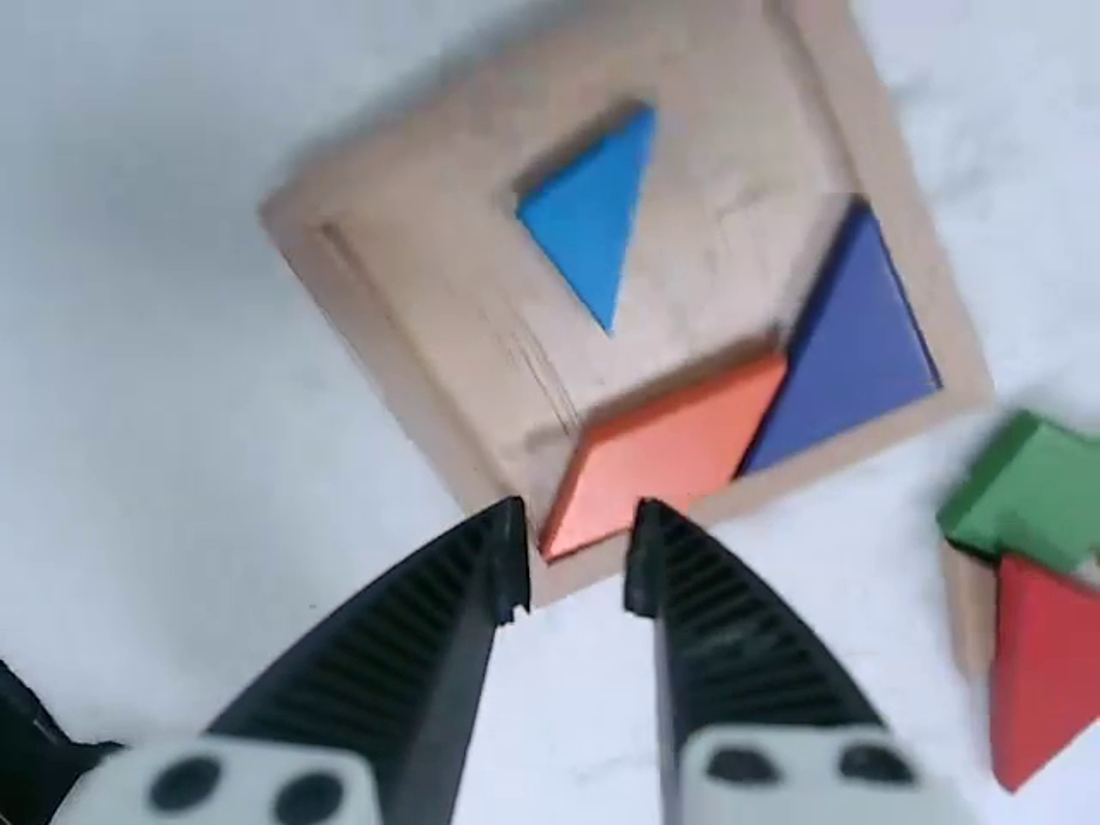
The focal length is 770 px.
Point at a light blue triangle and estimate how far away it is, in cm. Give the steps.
Position in the image: (593, 215)
Opposite edges: (520, 196), (635, 220)
Span in the image = sqrt((635 - 520)**2 + (220 - 196)**2) = 117 px
Actual span ~ 2.4 cm
Depth = focal length * actual span / span in the image = 770 * 2.4 / 117 = 15.8 cm
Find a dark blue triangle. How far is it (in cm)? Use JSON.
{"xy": [851, 346], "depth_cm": 17.2}
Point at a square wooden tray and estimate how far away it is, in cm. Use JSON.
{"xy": [327, 258], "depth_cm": 16.8}
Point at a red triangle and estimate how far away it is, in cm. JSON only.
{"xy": [1038, 664], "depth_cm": 19.8}
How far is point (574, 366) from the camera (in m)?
0.180
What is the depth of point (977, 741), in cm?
22.8
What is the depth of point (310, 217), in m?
0.165
